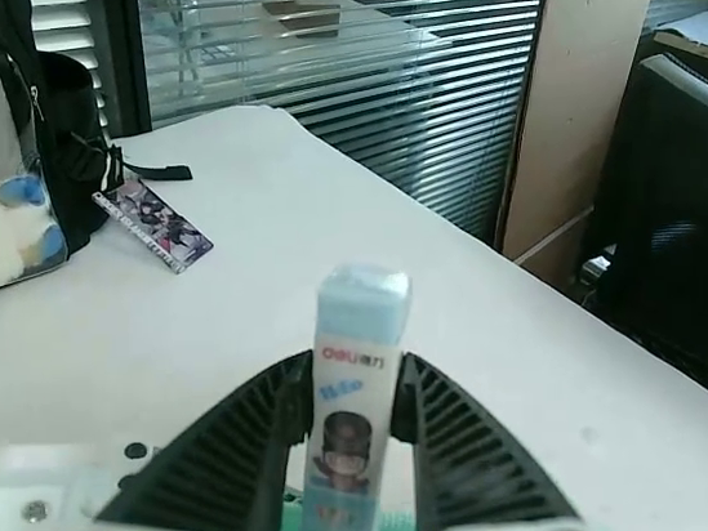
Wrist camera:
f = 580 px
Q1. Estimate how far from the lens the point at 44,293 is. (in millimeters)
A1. 483

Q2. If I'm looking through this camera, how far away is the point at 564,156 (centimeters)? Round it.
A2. 119

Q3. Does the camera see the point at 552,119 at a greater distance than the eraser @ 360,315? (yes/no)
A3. yes

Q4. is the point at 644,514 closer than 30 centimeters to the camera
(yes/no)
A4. no

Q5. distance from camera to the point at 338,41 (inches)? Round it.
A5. 34

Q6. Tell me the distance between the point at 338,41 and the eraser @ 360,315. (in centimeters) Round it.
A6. 82

